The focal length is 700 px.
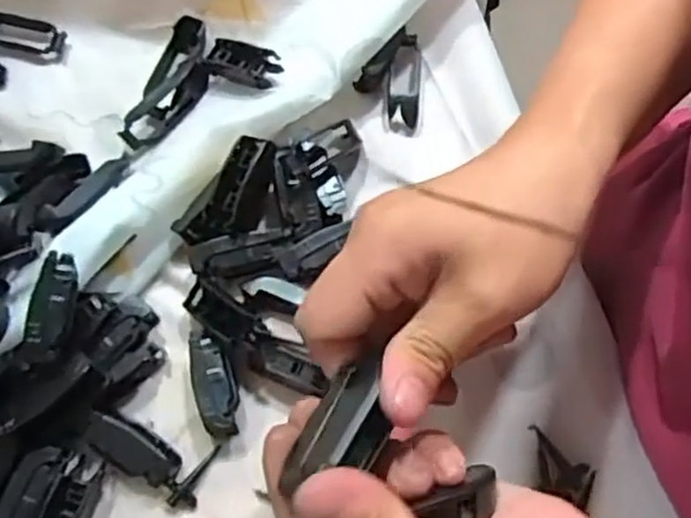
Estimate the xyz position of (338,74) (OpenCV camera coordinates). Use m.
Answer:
(-0.003, -0.093, 0.357)

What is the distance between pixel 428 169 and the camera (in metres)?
0.363

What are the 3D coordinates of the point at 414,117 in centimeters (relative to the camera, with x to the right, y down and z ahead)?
(3.7, -7.4, 36.9)

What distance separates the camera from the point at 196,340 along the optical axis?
0.326 metres

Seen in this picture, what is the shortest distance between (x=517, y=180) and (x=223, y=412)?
0.171m

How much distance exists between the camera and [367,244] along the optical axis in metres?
0.222

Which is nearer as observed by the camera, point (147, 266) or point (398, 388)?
point (398, 388)

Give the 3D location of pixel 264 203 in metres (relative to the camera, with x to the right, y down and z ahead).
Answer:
(-0.041, -0.028, 0.362)

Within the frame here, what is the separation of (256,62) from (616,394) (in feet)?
0.781

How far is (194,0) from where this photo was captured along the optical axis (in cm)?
38.3

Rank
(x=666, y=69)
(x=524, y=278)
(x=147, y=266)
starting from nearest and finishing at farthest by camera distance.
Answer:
1. (x=524, y=278)
2. (x=666, y=69)
3. (x=147, y=266)

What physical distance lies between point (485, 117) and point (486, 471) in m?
0.200

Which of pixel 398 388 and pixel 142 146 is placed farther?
pixel 142 146

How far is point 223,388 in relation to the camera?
320 mm

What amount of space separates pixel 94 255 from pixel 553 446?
0.228 meters

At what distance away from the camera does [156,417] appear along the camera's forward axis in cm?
32.9

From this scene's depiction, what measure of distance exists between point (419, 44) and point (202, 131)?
0.127 meters

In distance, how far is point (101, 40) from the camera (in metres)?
0.393

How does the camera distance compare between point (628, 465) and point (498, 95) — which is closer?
point (628, 465)

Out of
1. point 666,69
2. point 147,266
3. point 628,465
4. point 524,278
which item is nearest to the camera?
point 524,278

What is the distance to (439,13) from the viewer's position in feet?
1.255

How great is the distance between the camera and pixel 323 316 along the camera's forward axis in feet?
0.730

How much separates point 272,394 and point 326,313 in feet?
0.395
